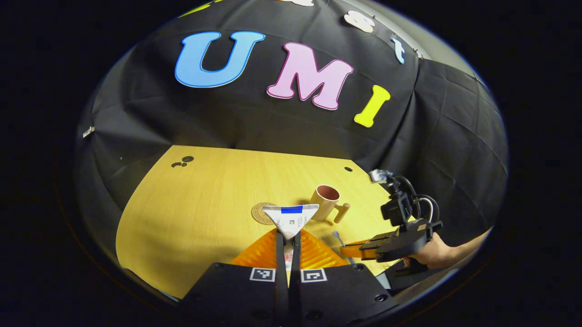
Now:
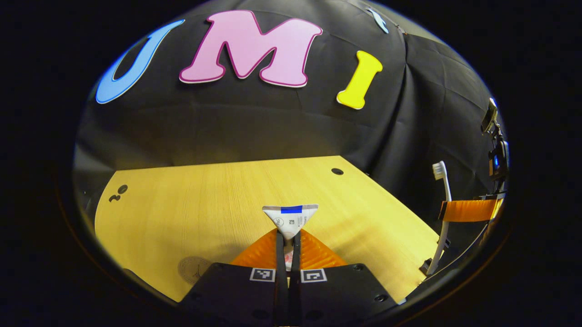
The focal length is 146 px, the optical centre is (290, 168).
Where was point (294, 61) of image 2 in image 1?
[333, 93]
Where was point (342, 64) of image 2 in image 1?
[361, 94]
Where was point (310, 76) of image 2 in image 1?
[340, 103]
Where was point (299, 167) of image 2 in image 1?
[323, 162]
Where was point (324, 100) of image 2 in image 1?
[346, 118]
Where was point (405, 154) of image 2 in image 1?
[401, 164]
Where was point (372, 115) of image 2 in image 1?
[378, 132]
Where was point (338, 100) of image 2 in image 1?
[355, 120]
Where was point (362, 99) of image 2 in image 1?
[371, 120]
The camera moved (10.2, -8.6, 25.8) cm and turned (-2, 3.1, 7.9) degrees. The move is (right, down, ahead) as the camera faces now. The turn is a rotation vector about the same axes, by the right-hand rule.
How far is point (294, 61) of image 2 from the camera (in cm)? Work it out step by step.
Same point in image 1: (333, 93)
Lens distortion: too large to triangulate
Depth ~ 32.9 cm
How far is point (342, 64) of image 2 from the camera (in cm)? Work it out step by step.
Same point in image 1: (361, 94)
Lens distortion: too large to triangulate
Depth ~ 36.8 cm
